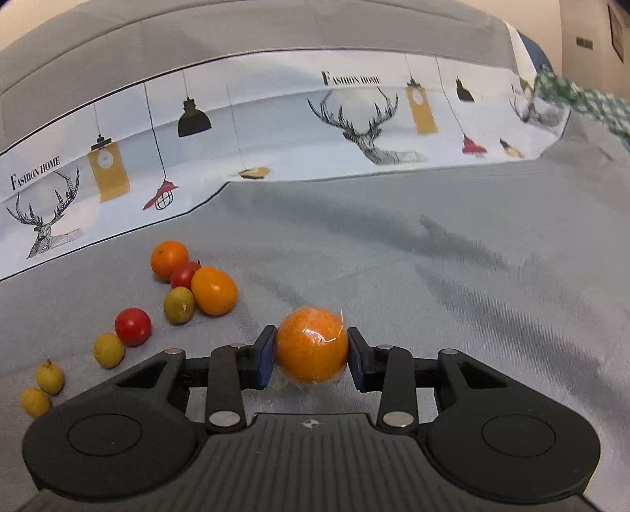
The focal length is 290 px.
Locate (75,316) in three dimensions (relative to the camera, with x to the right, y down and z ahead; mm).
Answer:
(-231, 51, 213)

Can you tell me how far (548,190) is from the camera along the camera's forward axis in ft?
1.23

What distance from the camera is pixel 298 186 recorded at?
1.185 ft

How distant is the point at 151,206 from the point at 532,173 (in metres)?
0.68

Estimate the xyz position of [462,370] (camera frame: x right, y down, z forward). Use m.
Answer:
(0.046, 0.033, 0.078)

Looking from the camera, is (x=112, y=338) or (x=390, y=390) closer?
(x=390, y=390)

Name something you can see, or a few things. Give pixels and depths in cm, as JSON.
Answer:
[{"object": "printed deer-and-lamp sheet", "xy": [276, 130], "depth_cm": 46.1}]

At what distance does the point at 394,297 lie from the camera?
0.704 ft

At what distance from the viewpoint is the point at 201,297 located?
21.1cm

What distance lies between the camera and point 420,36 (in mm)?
480

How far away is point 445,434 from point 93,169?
1.815 ft

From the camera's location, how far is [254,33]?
0.38 metres

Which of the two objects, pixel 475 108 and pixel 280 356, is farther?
pixel 475 108

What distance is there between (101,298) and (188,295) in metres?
0.11

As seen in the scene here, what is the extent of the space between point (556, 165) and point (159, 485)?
0.79 metres

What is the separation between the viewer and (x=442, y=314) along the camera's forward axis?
197mm

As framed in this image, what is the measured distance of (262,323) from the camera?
0.21 m

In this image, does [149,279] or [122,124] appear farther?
[122,124]
